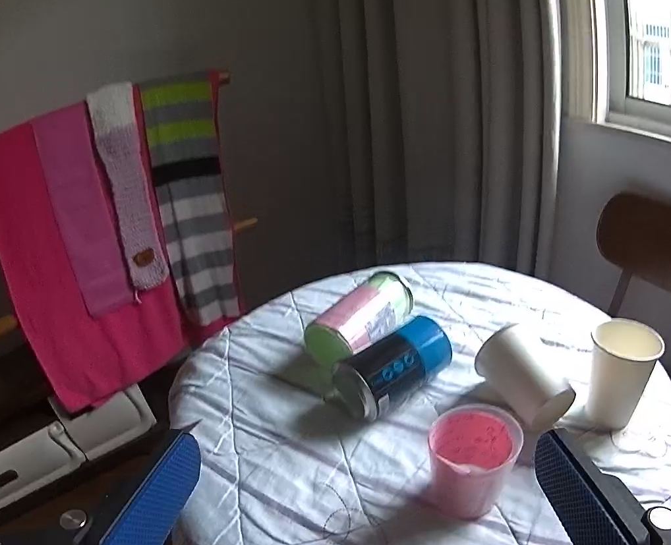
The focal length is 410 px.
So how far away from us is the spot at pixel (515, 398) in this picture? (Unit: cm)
~32.1 cm

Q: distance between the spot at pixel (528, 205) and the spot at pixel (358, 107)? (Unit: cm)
~65.6 cm

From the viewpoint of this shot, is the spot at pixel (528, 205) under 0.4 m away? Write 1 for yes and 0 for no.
0

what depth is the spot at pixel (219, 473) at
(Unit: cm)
~31.8 cm

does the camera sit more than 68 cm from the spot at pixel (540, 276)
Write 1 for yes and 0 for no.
1

